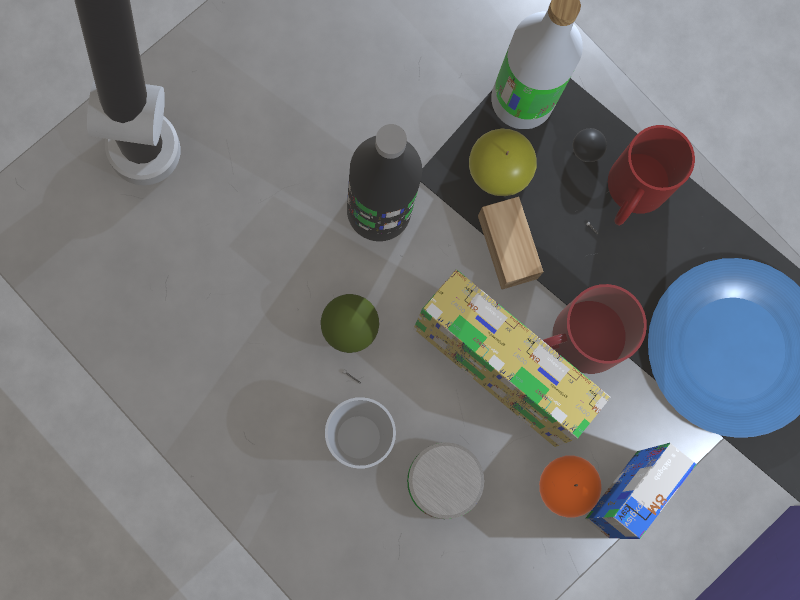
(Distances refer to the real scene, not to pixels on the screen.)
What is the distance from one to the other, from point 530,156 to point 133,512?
3.829ft

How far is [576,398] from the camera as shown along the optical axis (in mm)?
1480

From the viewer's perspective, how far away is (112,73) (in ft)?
4.498

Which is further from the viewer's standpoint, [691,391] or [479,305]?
[691,391]

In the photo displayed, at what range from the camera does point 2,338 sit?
248.4 centimetres

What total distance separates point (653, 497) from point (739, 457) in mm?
1118

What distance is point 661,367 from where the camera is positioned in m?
1.625

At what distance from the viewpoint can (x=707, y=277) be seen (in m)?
1.646

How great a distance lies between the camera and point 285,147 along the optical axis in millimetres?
1660

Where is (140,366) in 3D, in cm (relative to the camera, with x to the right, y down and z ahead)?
(-29.6, 7.6, 160.9)

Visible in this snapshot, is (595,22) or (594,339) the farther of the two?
(595,22)

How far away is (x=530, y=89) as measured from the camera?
1.533 meters

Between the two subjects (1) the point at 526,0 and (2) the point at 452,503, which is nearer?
(2) the point at 452,503

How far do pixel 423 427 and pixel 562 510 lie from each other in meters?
0.185

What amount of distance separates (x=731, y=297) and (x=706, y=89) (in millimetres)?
1068

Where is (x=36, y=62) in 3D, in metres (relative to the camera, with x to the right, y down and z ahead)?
(-0.663, -0.433, 2.569)

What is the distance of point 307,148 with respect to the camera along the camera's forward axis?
1662 millimetres
